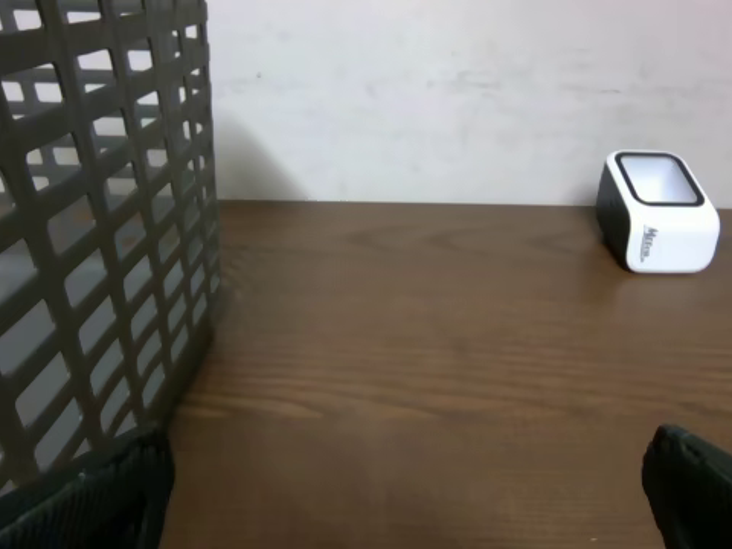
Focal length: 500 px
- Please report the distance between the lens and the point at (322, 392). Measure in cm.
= 34.5
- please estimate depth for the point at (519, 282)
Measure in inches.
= 18.0
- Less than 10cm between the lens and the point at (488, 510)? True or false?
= false
